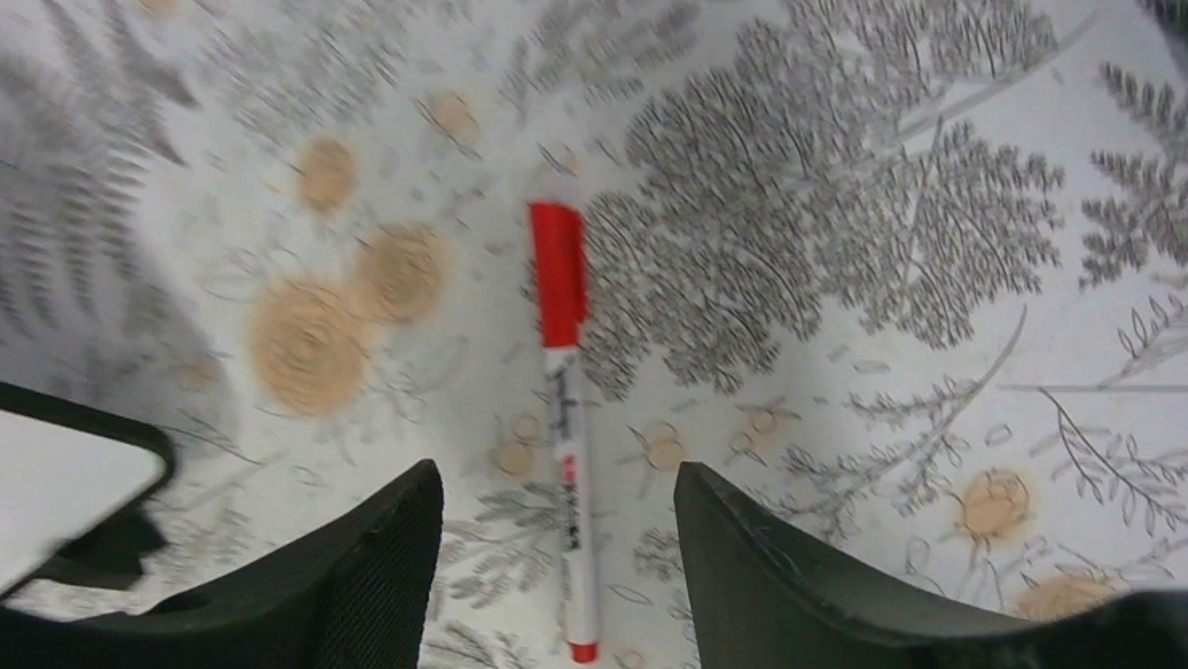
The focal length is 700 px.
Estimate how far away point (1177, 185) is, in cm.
17.1
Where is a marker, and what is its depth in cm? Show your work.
Location: (555, 221)
Endpoints: (554, 203), (592, 661)
Size in the image = sqrt((592 - 554)^2 + (661 - 203)^2) = 460 px
True size ≈ 14.0 cm
Distance from the camera = focal length * true size / size in the image = 700 * 14.0 / 460 = 21.3 cm
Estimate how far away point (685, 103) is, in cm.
19.1
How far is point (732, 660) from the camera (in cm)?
10.8
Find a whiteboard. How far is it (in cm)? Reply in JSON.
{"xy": [2, 483], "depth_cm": 19.2}
